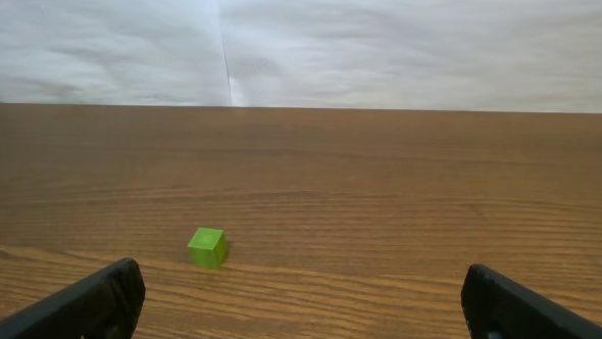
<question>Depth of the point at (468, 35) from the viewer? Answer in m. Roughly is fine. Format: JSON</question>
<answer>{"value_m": 0.54}</answer>
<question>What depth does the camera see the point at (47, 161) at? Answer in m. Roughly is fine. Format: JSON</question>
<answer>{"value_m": 0.50}</answer>
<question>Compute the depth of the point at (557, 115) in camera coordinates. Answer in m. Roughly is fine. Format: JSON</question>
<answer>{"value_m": 0.58}</answer>
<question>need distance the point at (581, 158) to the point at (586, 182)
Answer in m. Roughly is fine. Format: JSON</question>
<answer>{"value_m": 0.06}</answer>
